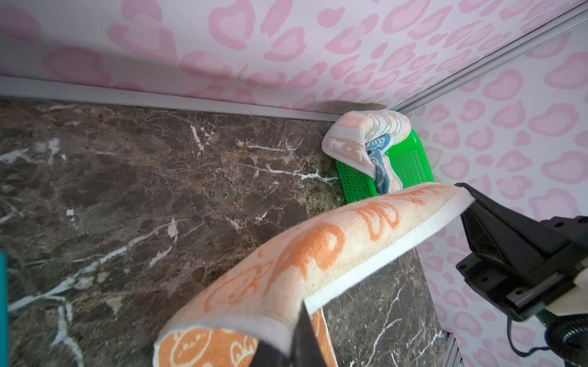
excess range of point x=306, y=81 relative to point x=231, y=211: 86 millimetres.
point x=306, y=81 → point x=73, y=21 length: 322 millimetres.
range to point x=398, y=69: 466 millimetres.
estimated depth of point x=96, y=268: 213 millimetres.
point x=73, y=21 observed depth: 193 millimetres.
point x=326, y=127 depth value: 525 millimetres.
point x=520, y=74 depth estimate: 513 millimetres.
